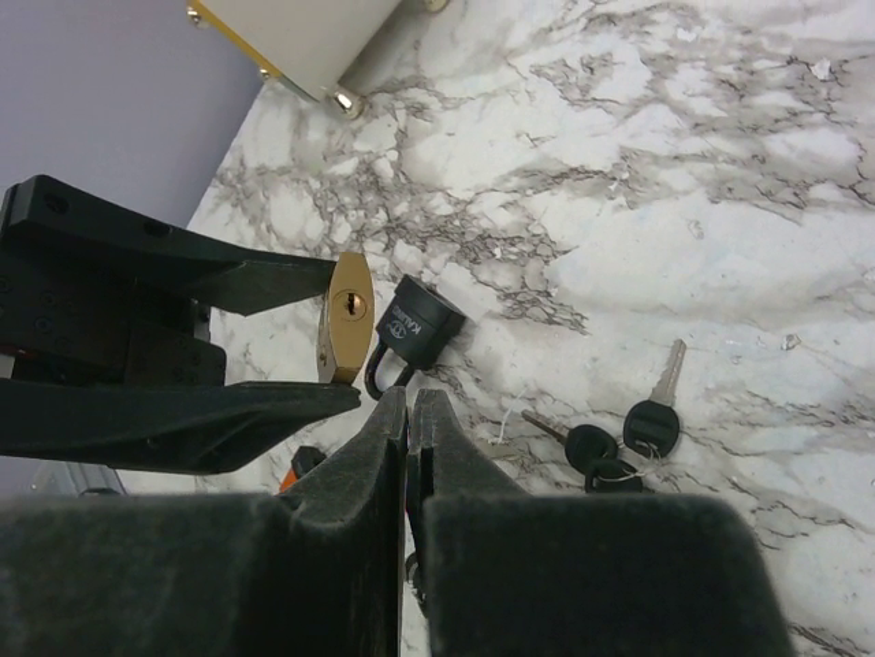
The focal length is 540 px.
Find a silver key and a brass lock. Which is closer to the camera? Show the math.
Silver key: at (663, 390), depth ≈ 28.2 cm
Brass lock: at (347, 308), depth ≈ 20.2 cm
Depths: 20.2 < 28.2
Closer to the camera: brass lock
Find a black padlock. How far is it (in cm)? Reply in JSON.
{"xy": [417, 325], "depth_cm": 36.3}
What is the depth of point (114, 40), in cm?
58.0
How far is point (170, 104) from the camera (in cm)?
63.9
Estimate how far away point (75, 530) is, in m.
0.033
